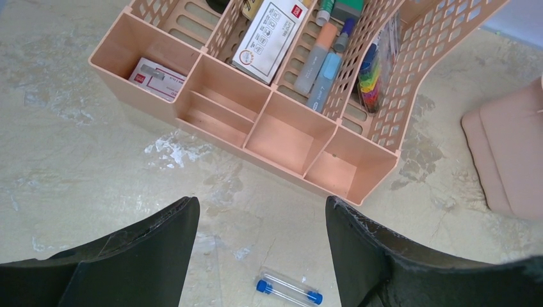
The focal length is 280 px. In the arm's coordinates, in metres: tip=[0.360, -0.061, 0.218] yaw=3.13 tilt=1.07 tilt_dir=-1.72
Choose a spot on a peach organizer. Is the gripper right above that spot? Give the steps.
Peach organizer: pixel (351, 163)
Where the gripper would land: (227, 211)
Gap right in the image ~ 0.170 m
Gap up in the image ~ 0.068 m
Image right, in the arm's axes = (cos(yaw), sin(yaw)) = (cos(3.13), sin(3.13)) = (-1.000, 0.012)
Image up, in the arm's axes = (-sin(yaw), cos(yaw)) = (-0.012, -1.000)
Move = gap right * image right + gap up * image up = 0.170 * (-1.000, 0.012) + 0.068 * (-0.012, -1.000) = (-0.171, -0.066) m
New position = tip + move = (0.360, -0.061) + (-0.171, -0.066) = (0.189, -0.127) m
Length of the move = sqrt((-0.171)**2 + (-0.066)**2) = 0.183 m
Lined up (within 0.02 m)? 0.183 >= 0.02, so no
